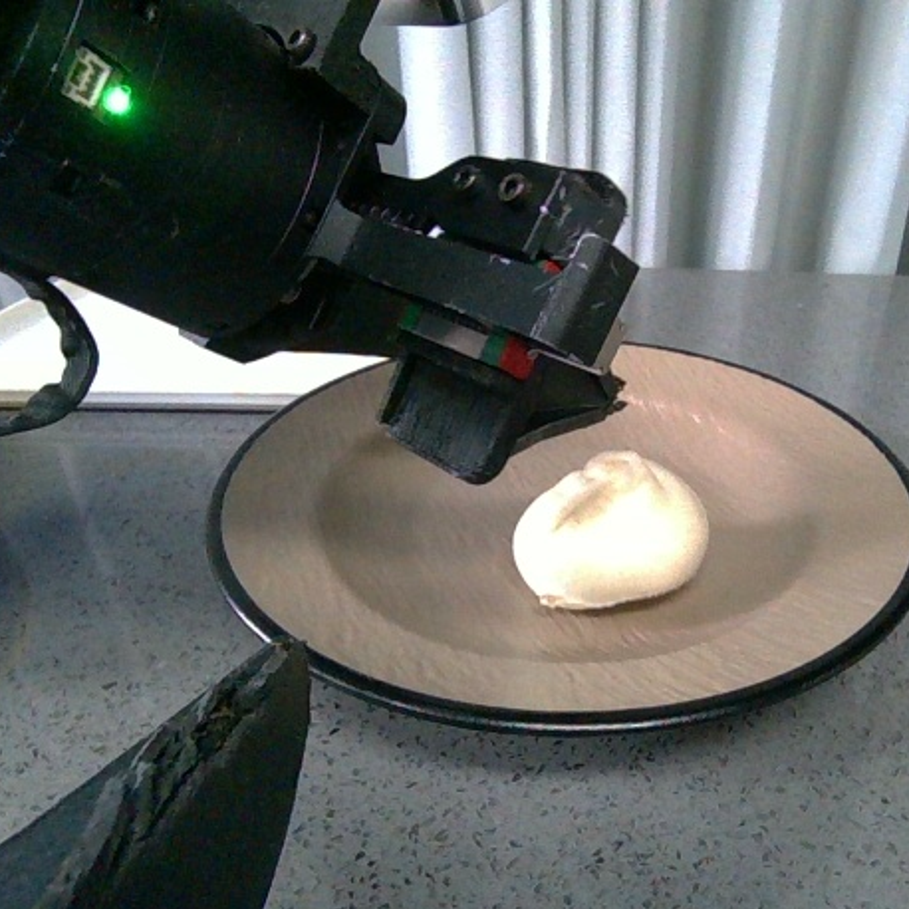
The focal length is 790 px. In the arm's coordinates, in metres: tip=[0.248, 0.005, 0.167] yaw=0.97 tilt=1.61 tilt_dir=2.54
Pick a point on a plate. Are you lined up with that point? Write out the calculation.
Plate: pixel (356, 550)
Spot straight below the gripper: below the picture
Offset right in the picture ~ -0.073 m
Offset up in the picture ~ 0.142 m
Picture right, in the arm's axes = (cos(yaw), sin(yaw)) = (cos(0.97), sin(0.97)) = (0.565, 0.825)
Picture up, in the arm's axes = (-sin(yaw), cos(yaw)) = (-0.825, 0.565)
Move = offset right * picture right + offset up * picture up = -0.073 * (0.565, 0.825) + 0.142 * (-0.825, 0.565) = (-0.158, 0.020) m
Target = tip + move = (0.248, 0.005) + (-0.158, 0.020) = (0.090, 0.025) m
Length of the move = sqrt((-0.158)**2 + 0.020**2) = 0.159 m
Lined up (within 0.02 m)? 0.159 >= 0.02, so no
